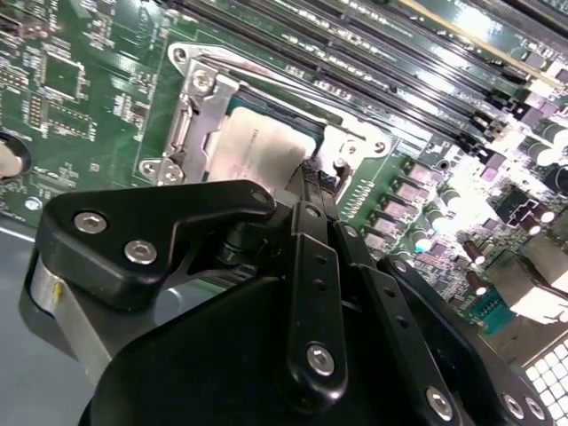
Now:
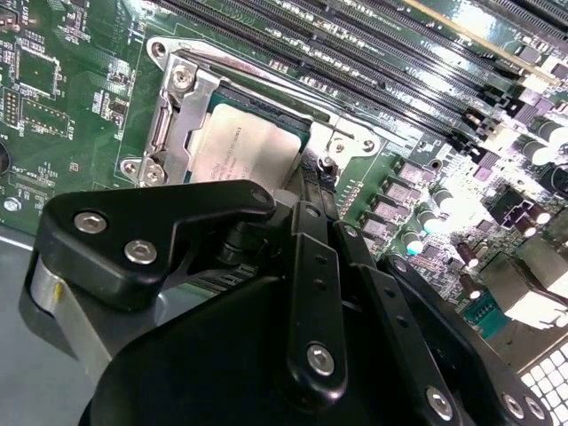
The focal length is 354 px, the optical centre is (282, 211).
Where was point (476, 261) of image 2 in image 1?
[482, 258]
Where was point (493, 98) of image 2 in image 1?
[499, 102]
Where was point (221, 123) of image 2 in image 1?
[239, 126]
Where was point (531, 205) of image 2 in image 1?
[535, 204]
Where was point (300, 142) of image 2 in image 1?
[314, 144]
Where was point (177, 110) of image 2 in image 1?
[197, 113]
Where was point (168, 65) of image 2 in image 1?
[188, 69]
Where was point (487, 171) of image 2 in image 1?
[494, 172]
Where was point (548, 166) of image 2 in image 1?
[553, 166]
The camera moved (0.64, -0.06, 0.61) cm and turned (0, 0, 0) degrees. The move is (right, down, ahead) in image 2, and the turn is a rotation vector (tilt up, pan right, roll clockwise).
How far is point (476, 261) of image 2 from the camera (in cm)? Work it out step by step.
In image 1: (482, 258)
Lens distortion: small
Without the rotation = (482, 258) rotated by (0, 0, 0) degrees = (482, 258)
Shift in x = 482 - 476 = 6 px, too small to triangulate
Depth ≈ 16.8 cm
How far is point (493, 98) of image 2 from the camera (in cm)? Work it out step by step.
In image 1: (499, 102)
Lens distortion: small
Without the rotation = (499, 102) rotated by (0, 0, 0) degrees = (499, 102)
Shift in x = 499 - 493 = 6 px, too small to triangulate
Depth ≈ 13.5 cm
